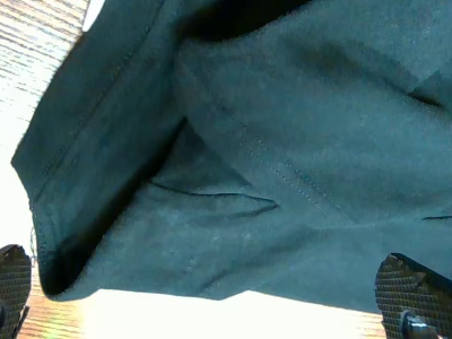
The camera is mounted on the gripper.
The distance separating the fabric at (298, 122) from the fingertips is 8.5 cm.
